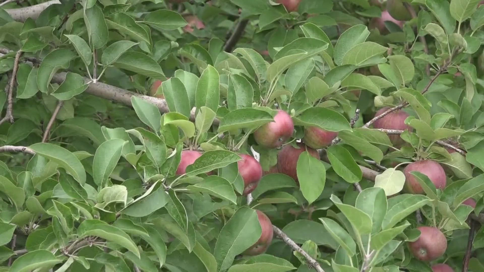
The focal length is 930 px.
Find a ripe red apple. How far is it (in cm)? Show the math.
Position in the image: (426, 171)
Endpoints: (405, 178), (445, 172)
Span in pixels = sqrt((445 - 405)^2 + (178 - 172)^2) = 40 px
Real span ≈ 7.3 cm
Depth = focal length * real span / span in pixels = 930 * 7.3 / 40 = 169.7 cm
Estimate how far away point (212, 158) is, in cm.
146.3
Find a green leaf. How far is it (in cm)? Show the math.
Position in the image: (107, 234)
Endpoints: (81, 223), (139, 250)
Span in pixels = sqrt((139 - 81)^2 + (250 - 223)^2) = 64 px
Real span ≈ 9.3 cm
Depth = focal length * real span / span in pixels = 930 * 9.3 / 64 = 135.1 cm
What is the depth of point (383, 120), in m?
1.882
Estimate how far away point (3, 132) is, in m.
1.970
